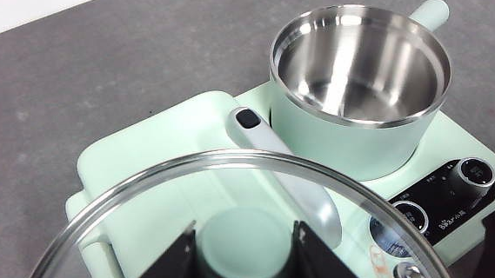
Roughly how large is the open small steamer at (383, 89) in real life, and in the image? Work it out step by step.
True span: about 14.8 cm
Endpoints: (271, 98), (449, 85)
Span in the image = sqrt((449 - 271)^2 + (98 - 85)^2) = 178 px
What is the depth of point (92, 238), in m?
0.16
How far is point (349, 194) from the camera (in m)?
0.18
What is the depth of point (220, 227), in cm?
11.3
